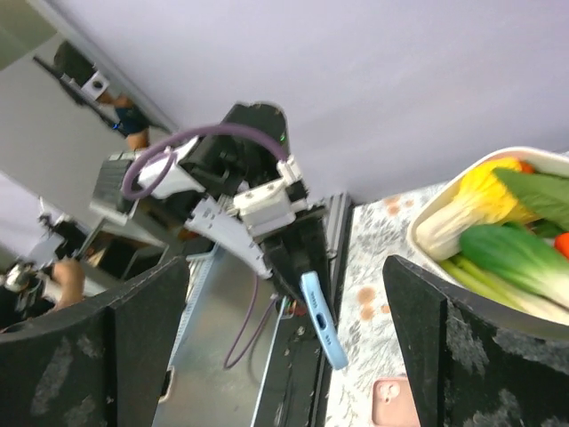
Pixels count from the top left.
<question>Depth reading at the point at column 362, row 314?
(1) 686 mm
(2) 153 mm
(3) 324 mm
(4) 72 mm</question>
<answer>(1)</answer>
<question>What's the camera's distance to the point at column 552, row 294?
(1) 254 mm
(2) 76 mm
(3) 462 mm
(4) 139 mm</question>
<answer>(3)</answer>
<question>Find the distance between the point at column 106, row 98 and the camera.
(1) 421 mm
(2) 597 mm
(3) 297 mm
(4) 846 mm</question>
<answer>(4)</answer>
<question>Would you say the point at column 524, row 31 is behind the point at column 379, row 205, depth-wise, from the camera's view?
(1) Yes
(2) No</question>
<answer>(2)</answer>
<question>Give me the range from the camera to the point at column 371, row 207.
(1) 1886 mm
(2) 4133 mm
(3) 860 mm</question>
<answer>(3)</answer>
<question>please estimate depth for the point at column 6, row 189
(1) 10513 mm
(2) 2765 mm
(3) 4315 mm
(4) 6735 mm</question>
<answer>(2)</answer>
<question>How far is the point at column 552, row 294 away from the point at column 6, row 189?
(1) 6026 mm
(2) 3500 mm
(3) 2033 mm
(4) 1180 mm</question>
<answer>(2)</answer>
